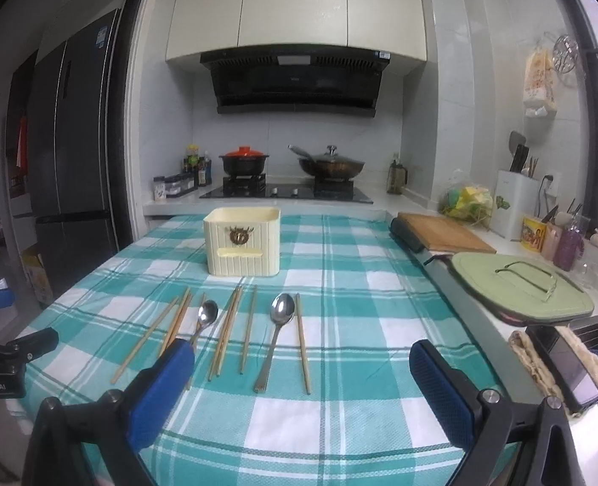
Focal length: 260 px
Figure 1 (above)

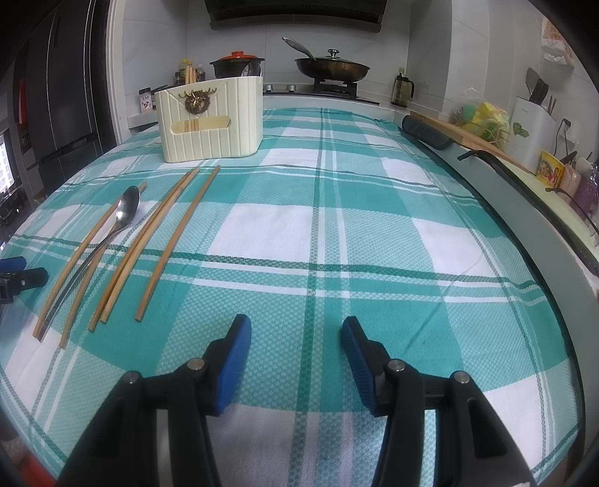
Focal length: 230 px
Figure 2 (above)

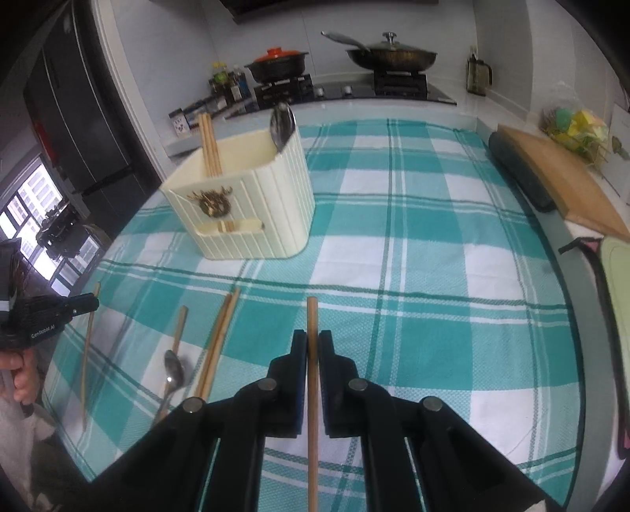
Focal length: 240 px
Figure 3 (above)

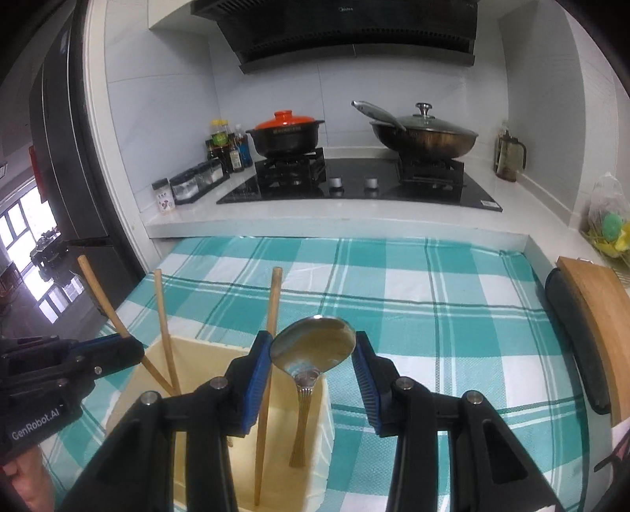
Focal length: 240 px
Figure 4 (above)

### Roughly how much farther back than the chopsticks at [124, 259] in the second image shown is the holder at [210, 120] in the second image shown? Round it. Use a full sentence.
The holder at [210, 120] in the second image shown is farther from the camera than the chopsticks at [124, 259] in the second image shown by 12 cm.

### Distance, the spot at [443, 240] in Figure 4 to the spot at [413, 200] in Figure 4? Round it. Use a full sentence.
The spot at [443, 240] in Figure 4 and the spot at [413, 200] in Figure 4 are 13 cm apart.

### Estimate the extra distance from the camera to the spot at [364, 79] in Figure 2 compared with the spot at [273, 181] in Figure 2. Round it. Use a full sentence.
The spot at [364, 79] in Figure 2 is more remote from the camera than the spot at [273, 181] in Figure 2 by 68 cm.

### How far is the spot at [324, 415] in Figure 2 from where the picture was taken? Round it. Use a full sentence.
The distance from the camera to the spot at [324, 415] in Figure 2 is 9 cm.

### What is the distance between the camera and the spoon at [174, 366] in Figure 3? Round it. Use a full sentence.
In camera coordinates, the spoon at [174, 366] in Figure 3 has a depth of 20 cm.

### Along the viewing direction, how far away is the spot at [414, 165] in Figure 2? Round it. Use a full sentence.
From where the picture was taken, the spot at [414, 165] in Figure 2 is about 33 cm away.

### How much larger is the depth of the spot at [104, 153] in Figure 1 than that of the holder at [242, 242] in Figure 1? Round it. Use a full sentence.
With the holder at [242, 242] in Figure 1 set to zero depth, the spot at [104, 153] in Figure 1 sits at 34 cm.

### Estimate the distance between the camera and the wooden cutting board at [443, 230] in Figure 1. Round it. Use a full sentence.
Relative to the camera, the wooden cutting board at [443, 230] in Figure 1 sits at a depth of 68 cm.

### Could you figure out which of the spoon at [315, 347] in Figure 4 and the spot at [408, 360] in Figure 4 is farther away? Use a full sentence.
Measured from the camera, the farther of the spoon at [315, 347] in Figure 4 and the spot at [408, 360] in Figure 4 is the spot at [408, 360] in Figure 4.

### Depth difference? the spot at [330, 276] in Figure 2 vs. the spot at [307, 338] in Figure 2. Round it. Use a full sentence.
The depth of the spot at [330, 276] in Figure 2 exceeds that of the spot at [307, 338] in Figure 2 by 3 cm.

